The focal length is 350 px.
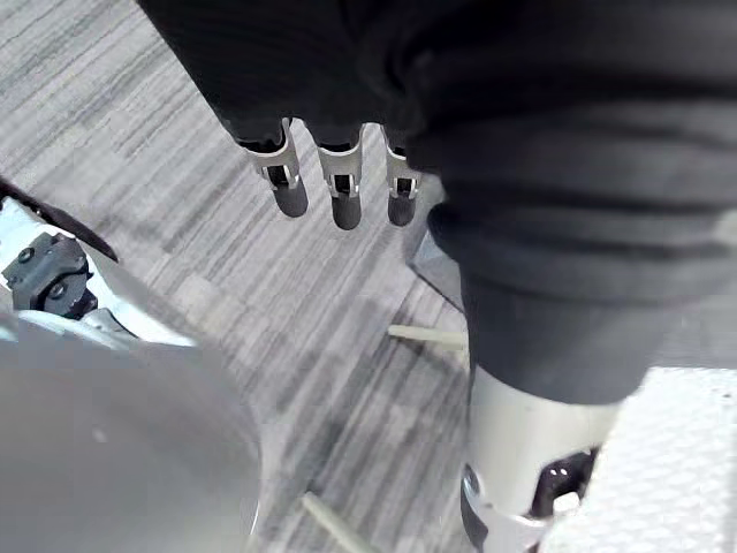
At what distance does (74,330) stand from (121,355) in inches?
0.96

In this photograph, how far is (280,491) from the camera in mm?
584

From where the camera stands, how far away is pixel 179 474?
0.156 meters

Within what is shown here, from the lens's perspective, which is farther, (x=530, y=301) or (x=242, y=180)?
(x=242, y=180)

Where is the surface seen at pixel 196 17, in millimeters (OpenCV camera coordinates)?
(-34, -51, 65)

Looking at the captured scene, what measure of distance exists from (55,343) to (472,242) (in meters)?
0.179

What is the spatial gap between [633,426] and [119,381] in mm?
393

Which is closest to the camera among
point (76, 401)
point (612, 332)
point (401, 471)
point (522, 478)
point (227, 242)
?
point (612, 332)

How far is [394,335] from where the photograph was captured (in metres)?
0.728

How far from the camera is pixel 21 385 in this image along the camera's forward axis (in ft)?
0.423

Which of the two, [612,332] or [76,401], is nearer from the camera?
[612,332]

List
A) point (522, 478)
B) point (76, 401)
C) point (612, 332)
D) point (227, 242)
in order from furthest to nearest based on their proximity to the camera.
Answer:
point (227, 242) > point (76, 401) > point (522, 478) > point (612, 332)

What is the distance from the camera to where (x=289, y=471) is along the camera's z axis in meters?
0.595

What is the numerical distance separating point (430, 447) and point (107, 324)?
2.251 ft

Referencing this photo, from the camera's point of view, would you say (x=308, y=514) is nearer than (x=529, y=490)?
No

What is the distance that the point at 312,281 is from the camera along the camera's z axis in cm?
64.1

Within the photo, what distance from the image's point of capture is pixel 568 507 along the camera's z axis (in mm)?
92

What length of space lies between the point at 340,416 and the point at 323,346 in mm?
137

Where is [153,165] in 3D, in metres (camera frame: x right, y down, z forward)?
(-0.336, -0.182, 0.522)

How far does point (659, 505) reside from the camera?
0.905 ft

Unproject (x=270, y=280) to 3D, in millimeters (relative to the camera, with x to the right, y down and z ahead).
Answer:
(-187, -11, 601)

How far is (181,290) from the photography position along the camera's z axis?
0.529m
